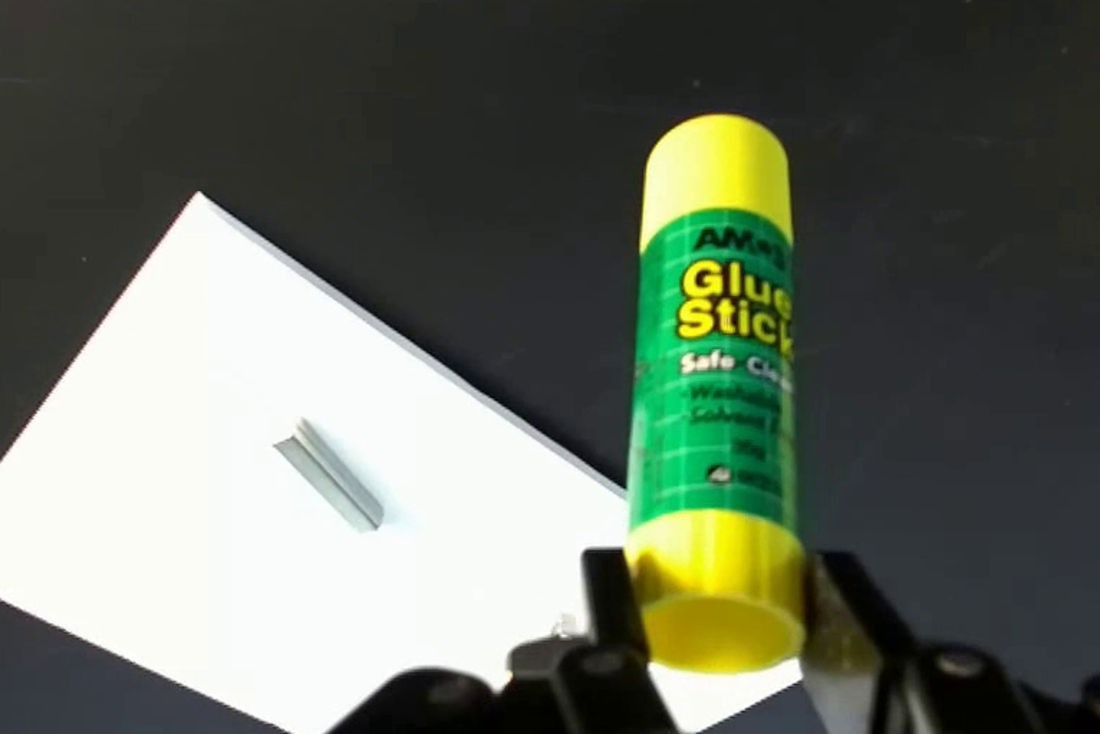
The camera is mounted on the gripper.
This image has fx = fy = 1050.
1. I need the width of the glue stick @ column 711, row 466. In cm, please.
It measures about 2.6 cm.
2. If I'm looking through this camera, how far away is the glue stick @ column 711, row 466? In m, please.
Approximately 0.164 m.
